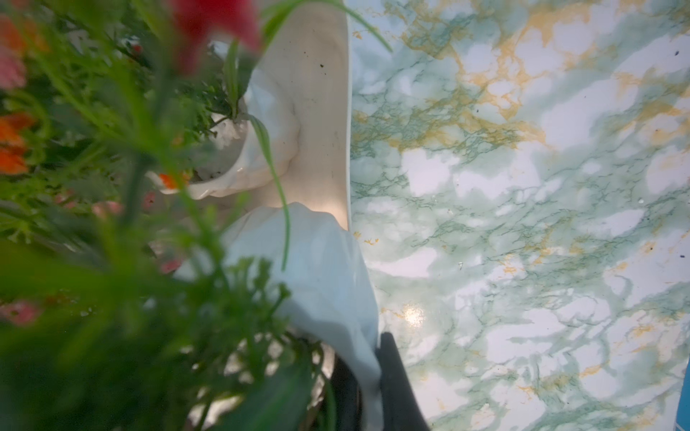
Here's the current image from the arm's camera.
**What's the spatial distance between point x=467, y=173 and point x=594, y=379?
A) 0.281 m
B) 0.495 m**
A) 0.281 m

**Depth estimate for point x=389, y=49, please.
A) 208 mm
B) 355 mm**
A) 208 mm

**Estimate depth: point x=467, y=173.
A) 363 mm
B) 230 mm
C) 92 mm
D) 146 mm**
B) 230 mm

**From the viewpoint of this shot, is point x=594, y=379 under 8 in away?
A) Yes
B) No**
B) No

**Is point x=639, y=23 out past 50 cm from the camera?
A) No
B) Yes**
A) No

